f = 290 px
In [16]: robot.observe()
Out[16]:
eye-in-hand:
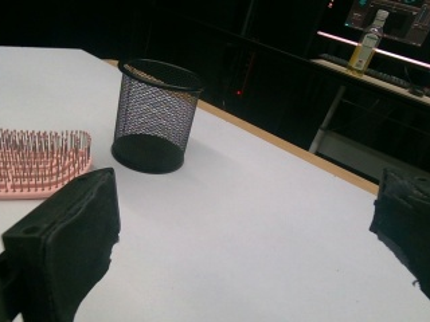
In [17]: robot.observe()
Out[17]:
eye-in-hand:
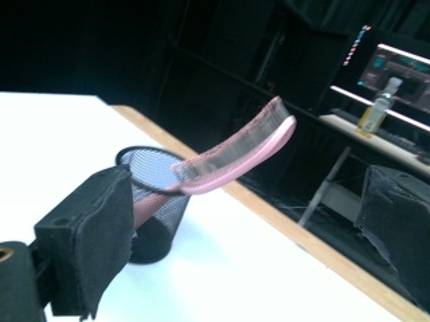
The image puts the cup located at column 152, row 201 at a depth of 28 cm.
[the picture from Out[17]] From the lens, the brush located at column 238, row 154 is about 24 cm away.
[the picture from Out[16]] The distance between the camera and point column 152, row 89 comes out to 27 cm.
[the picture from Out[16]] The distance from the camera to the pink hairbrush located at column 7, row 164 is 25 cm.
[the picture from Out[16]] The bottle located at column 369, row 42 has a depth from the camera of 112 cm.
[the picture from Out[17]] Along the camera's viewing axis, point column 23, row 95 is 54 cm out.
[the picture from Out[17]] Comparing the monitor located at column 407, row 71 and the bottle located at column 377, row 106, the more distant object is the monitor.
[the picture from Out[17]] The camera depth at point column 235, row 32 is 152 cm.
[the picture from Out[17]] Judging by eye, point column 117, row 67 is 145 cm from the camera.
